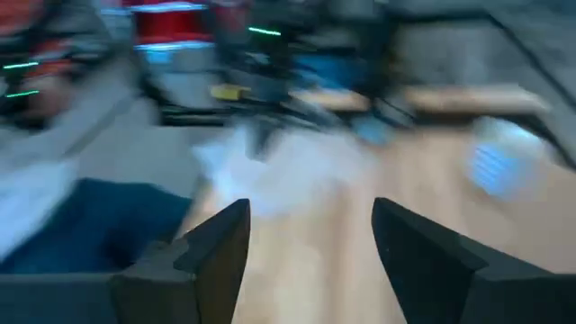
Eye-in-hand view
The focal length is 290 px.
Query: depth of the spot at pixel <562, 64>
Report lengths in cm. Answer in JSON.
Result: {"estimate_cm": 210.9}
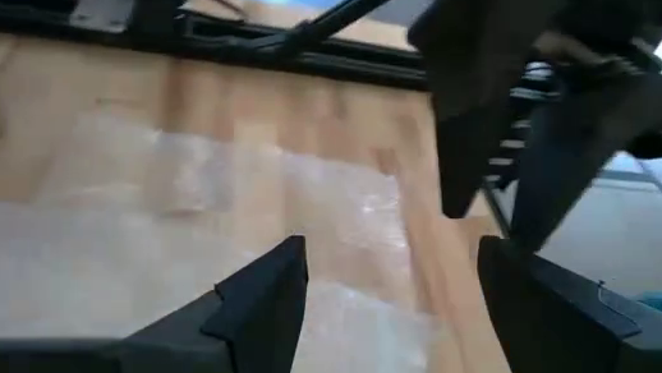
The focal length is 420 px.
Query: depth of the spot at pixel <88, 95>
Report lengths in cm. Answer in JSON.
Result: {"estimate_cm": 43.1}
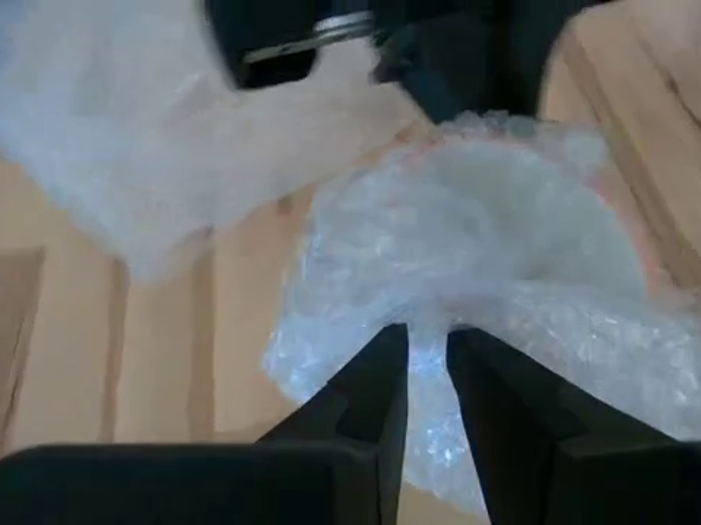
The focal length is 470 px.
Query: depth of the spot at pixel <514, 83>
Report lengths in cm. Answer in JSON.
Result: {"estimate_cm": 17.4}
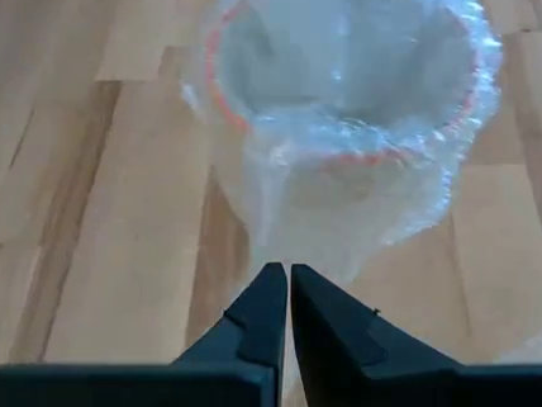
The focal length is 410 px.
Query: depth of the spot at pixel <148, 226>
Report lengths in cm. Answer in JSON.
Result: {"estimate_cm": 22.4}
